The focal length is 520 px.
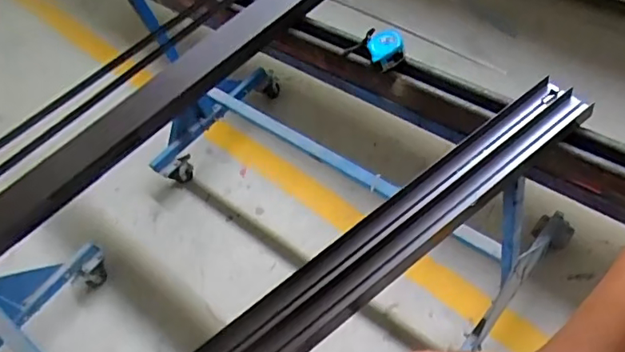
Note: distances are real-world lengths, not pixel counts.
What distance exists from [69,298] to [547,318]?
159.1 centimetres

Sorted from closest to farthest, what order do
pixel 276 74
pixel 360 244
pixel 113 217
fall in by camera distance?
pixel 360 244, pixel 113 217, pixel 276 74

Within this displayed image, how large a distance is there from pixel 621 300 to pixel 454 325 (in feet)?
4.606

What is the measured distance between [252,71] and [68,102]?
114.1 centimetres

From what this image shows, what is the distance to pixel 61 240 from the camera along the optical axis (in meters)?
1.969

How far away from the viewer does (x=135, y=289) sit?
2.006 meters

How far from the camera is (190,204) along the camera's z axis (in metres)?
2.219

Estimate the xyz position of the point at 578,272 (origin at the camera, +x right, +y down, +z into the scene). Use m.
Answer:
(0.815, 0.295, 1.483)

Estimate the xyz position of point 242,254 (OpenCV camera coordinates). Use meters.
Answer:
(-0.274, 0.321, 2.174)

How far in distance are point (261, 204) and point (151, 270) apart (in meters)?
0.480

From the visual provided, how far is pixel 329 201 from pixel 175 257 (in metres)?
0.649

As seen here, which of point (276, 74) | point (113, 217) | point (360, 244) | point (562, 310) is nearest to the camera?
point (360, 244)

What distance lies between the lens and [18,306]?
1815mm

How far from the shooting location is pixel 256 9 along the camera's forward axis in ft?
4.142

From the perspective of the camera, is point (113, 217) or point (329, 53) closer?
point (329, 53)

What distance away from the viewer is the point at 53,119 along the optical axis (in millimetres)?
1210

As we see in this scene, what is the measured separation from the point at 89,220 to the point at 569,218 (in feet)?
5.494

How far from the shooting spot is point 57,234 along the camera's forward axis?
1954 mm

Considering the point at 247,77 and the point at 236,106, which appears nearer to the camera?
the point at 236,106

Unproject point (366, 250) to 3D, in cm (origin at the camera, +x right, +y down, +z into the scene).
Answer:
(8.1, 11.0, 75.1)

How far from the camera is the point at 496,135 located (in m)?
0.791

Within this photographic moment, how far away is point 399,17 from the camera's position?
2.623 m

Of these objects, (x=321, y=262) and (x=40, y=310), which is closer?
(x=321, y=262)
